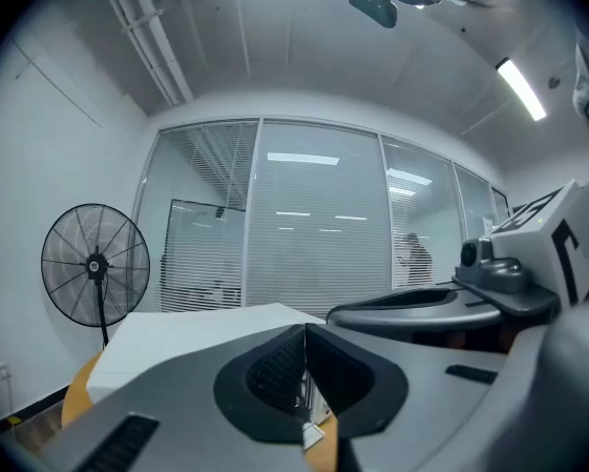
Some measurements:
the depth at the microwave at x=188, y=335 in metres?
Answer: Roughly 0.22 m
How far apart are the microwave at x=188, y=335 and the point at x=214, y=180 in real space, point to point in metres?
Answer: Roughly 1.17 m
Is the point at x=198, y=195 farther from the camera than the point at x=314, y=102, or is it the other way around?
Answer: The point at x=314, y=102
What's the depth of the point at x=214, y=180 in this frame in metres?
Answer: Roughly 1.12 m
